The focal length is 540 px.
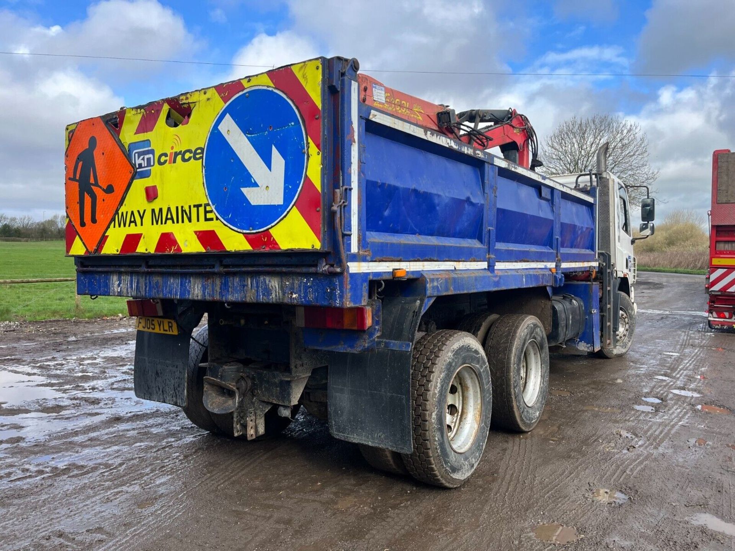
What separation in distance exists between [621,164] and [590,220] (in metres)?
24.7

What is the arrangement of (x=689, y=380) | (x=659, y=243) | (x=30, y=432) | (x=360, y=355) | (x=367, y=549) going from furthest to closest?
(x=659, y=243) → (x=689, y=380) → (x=30, y=432) → (x=360, y=355) → (x=367, y=549)

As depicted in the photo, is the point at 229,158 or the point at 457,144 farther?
the point at 457,144

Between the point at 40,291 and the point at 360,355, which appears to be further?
the point at 40,291

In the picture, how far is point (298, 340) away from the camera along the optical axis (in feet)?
11.7

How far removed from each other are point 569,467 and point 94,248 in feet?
12.6

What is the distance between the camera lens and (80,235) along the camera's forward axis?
4.09 m

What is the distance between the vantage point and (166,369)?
413cm

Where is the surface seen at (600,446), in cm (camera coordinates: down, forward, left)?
(139, 436, -189)

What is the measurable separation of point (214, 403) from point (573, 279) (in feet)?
16.7

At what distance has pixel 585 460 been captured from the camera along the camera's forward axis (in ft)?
13.3

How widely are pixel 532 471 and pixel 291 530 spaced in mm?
1823

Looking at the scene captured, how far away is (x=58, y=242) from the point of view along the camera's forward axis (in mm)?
58750

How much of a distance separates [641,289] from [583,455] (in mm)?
19492

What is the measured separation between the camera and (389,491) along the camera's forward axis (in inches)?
138

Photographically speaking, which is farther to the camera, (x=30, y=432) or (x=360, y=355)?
(x=30, y=432)

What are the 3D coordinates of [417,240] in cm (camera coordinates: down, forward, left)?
(-22, 346, -32)

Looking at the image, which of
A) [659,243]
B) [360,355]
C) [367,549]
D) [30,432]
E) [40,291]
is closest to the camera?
[367,549]

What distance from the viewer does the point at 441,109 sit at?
4.72 meters

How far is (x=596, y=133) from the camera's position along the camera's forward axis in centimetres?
2947

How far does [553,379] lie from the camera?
271 inches

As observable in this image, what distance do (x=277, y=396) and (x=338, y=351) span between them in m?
0.70

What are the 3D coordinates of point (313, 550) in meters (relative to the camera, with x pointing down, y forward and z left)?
(1.43, 2.79, 0.28)
